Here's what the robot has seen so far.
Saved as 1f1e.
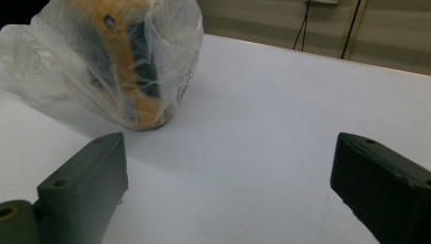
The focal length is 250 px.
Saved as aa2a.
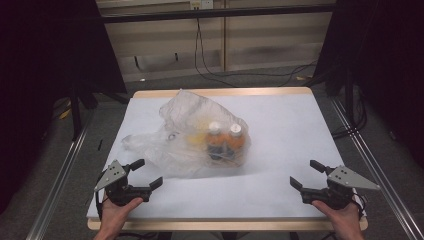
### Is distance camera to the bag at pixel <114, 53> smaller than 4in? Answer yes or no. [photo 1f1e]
no

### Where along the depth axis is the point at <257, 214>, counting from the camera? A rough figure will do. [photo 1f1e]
7in

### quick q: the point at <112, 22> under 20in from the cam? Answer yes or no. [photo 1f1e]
yes

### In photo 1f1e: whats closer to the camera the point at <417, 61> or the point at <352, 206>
the point at <352, 206>

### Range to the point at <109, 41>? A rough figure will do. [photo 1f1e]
9in

